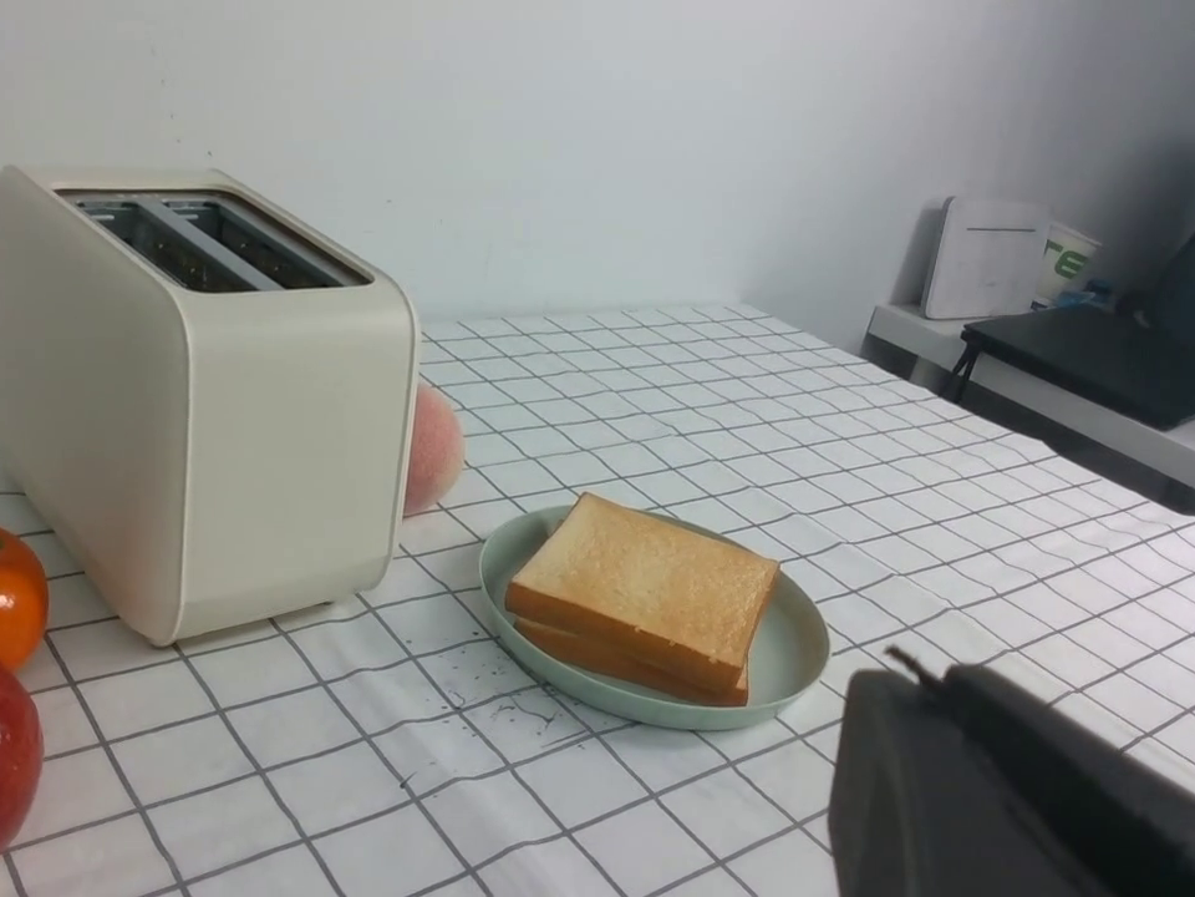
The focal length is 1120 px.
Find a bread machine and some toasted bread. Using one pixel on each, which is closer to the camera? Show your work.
Bread machine: at (198, 396), depth: about 43.5 cm
Toasted bread: at (635, 583), depth: about 55.6 cm
Compare the depths: 43.5 < 55.6
Answer: bread machine
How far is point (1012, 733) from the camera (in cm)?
10.0
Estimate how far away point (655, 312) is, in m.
1.156
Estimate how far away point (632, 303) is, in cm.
114.4
